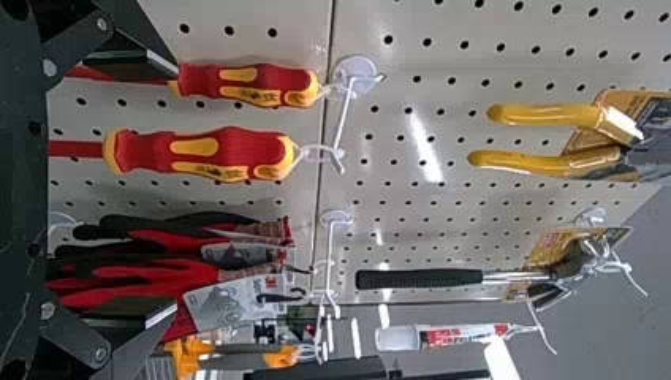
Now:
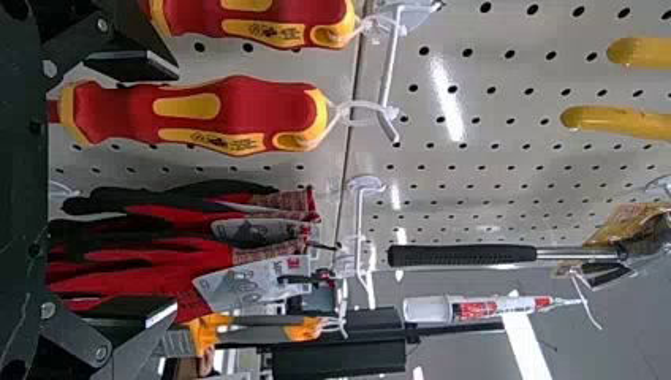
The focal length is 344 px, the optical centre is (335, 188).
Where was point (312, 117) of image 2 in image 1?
[282, 155]
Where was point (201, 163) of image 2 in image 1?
[194, 198]
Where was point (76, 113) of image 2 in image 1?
[116, 151]
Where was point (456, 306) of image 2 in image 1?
[423, 334]
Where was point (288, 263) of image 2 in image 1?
[266, 282]
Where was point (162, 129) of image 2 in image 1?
[175, 162]
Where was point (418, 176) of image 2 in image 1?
[380, 210]
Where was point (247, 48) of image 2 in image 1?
[237, 105]
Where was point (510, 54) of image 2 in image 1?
[441, 112]
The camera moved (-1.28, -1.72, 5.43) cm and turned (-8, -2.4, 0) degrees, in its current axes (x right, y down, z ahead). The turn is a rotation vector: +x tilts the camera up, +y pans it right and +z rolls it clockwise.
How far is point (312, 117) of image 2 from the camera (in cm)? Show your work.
In image 1: (282, 155)
Lens distortion: small
Corrected for the turn = (282, 155) rotated by (8, 2.4, 0) degrees = (296, 106)
Parallax in x = 296 − 312 = -16 px
Pixels from centre = 296 − 335 = -39 px
Depth = (focal length × move right − pixels from centre × move ahead) ÷ parallax = (344 × (-1.28) − (-39) × 5.43) ÷ (-16) = (-440.32 − (-211.77)) ÷ (-16) = -228.55 ÷ (-16) = 14.3 cm
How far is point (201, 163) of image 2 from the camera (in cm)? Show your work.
In image 1: (194, 198)
Lens distortion: small
Corrected for the turn = (194, 198) rotated by (8, 2.4, 0) degrees = (210, 150)
Parallax in y = 150 − 163 = -13 px
Pixels from centre = 150 − 188 = -38 px
Depth = (focal length × move down − pixels from centre × move ahead) ÷ parallax = (344 × (-1.72) − (-38) × 5.43) ÷ (-13) = (-591.68 − (-206.34)) ÷ (-13) = -385.34 ÷ (-13) = 29.6 cm
